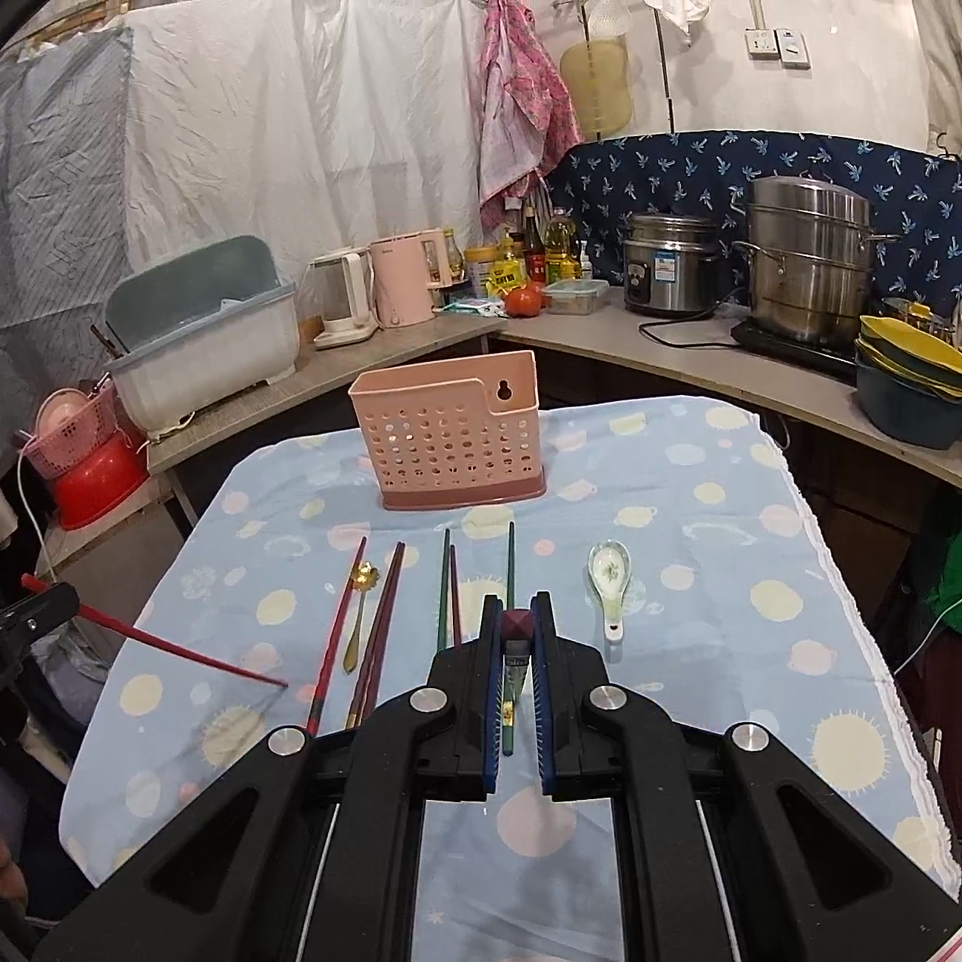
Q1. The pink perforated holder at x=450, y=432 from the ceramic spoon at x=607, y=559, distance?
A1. ~196 millimetres.

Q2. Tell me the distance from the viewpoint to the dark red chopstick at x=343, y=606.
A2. ~396 millimetres.

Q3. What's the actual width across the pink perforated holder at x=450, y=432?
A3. ~181 millimetres.

